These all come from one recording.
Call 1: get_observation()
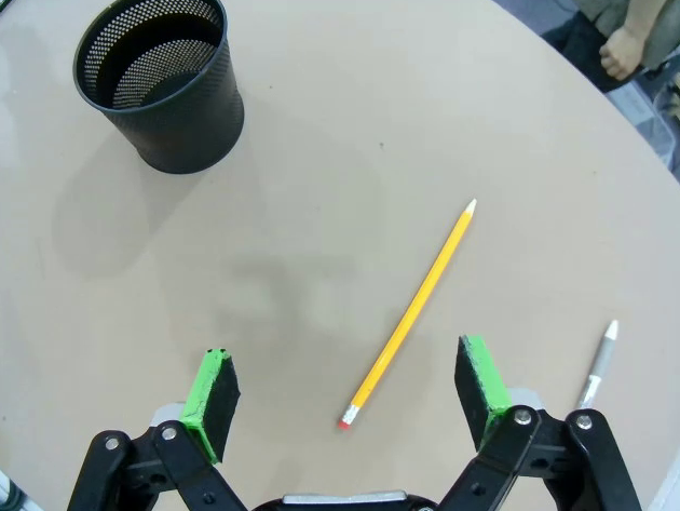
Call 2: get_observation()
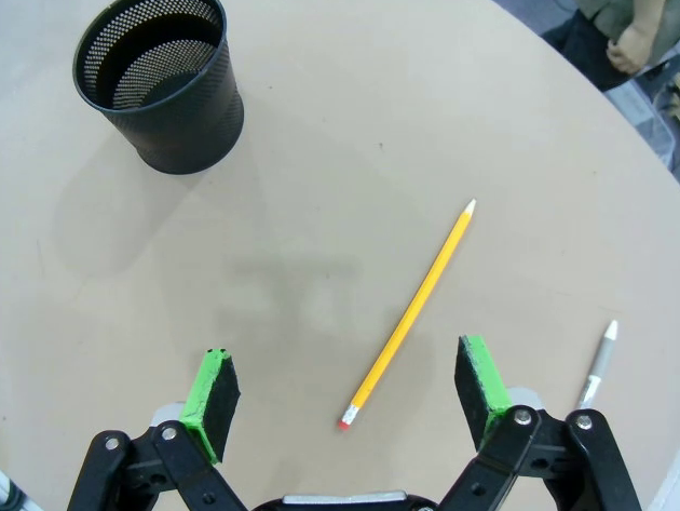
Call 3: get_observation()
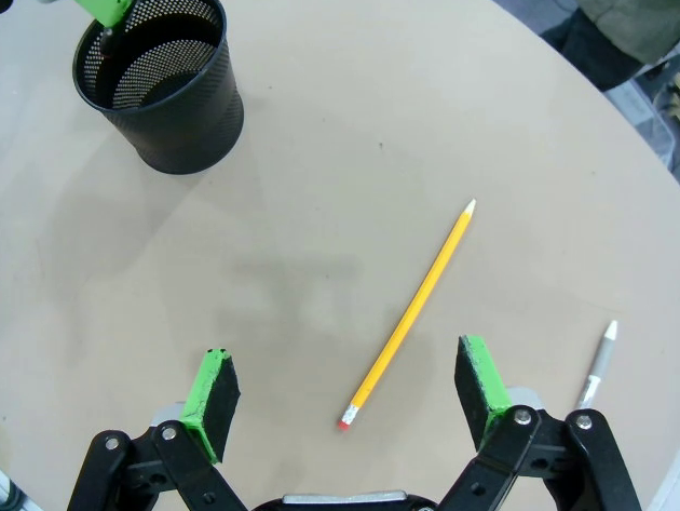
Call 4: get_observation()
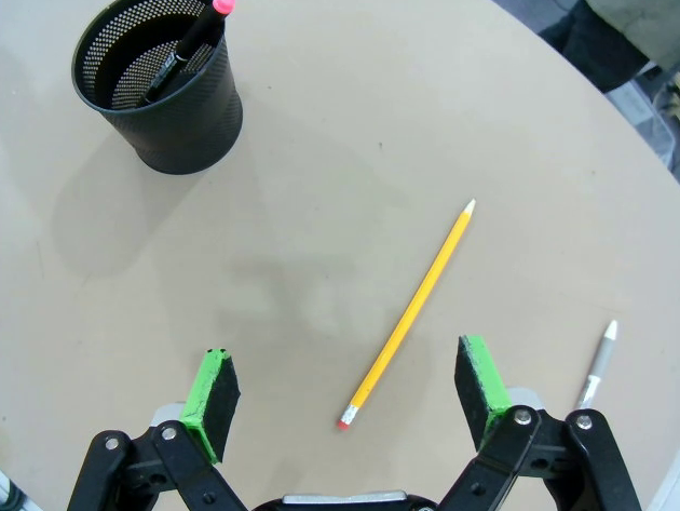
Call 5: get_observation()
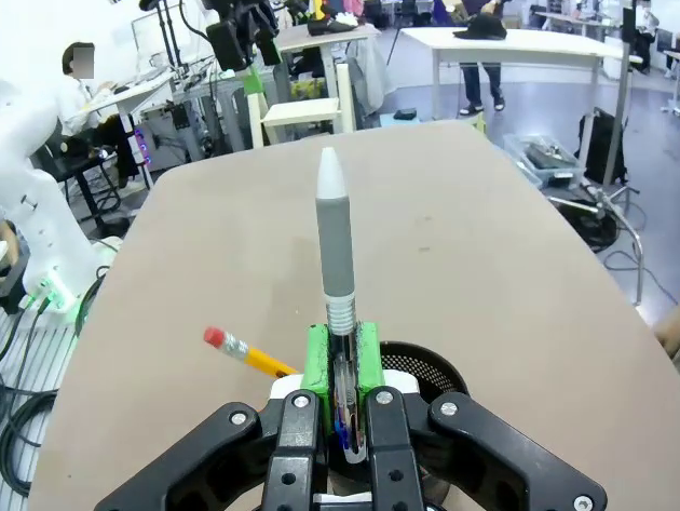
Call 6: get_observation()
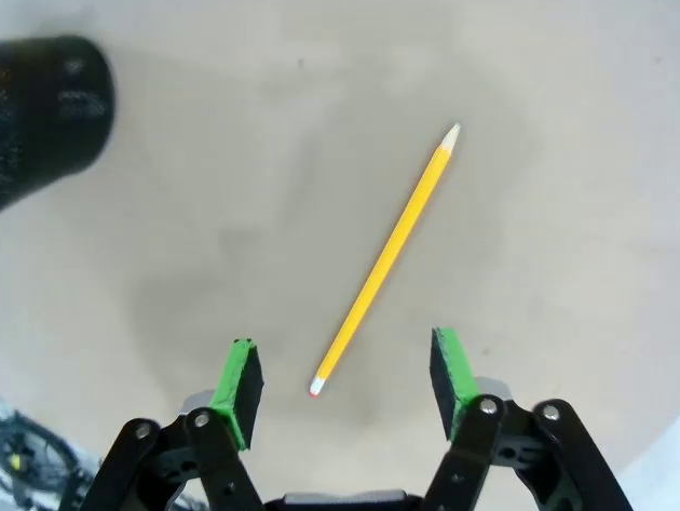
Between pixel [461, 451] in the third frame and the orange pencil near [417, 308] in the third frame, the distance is 4 inches.
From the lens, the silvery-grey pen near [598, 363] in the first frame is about 10 inches away.
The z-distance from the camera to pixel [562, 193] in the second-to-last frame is 72 inches.
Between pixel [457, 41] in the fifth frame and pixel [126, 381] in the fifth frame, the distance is 67 inches.
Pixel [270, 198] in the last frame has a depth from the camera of 7 inches.
